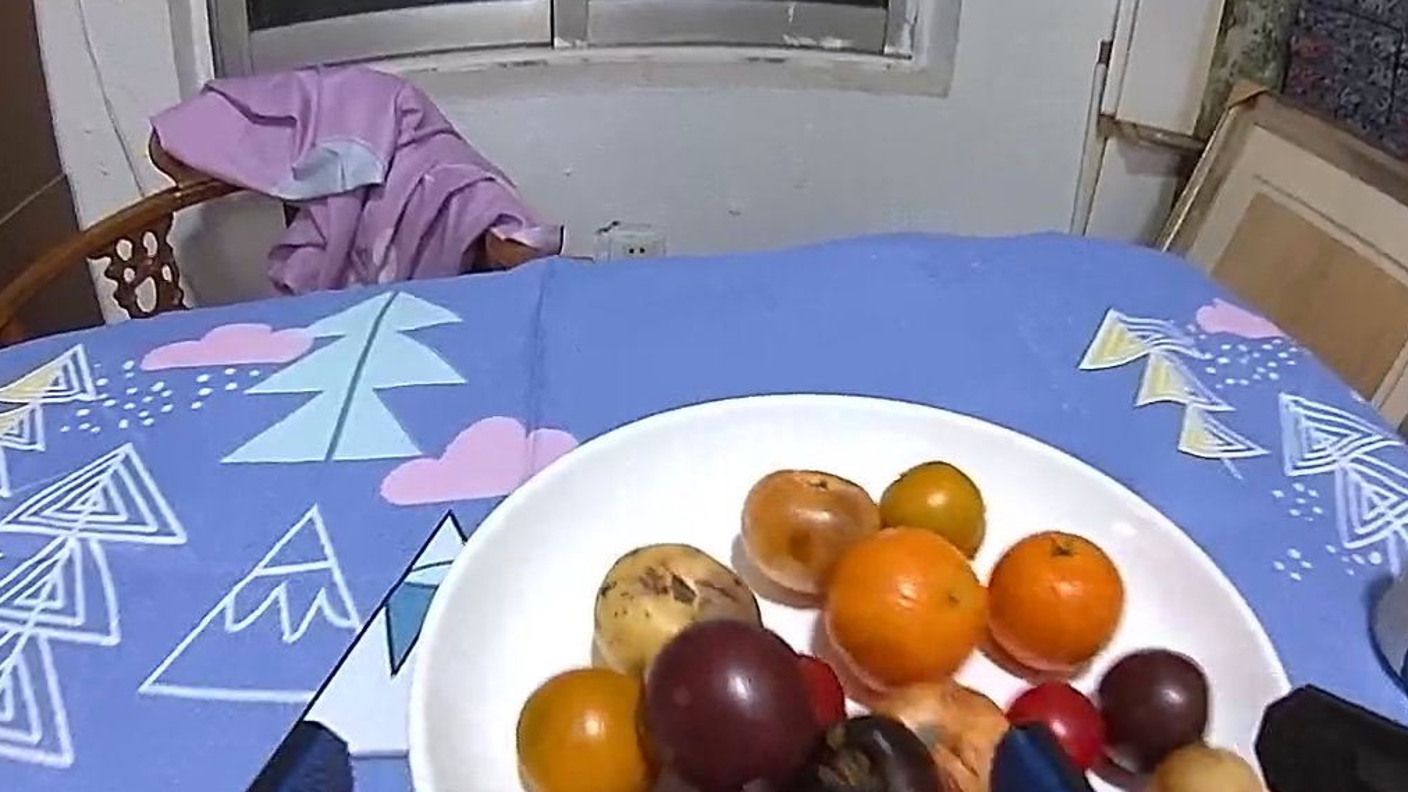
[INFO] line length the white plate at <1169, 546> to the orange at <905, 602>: 4.9 inches
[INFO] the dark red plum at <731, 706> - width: 1.6 inches
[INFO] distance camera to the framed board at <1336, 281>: 37.2 inches
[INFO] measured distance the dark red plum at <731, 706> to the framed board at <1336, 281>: 50.8 inches
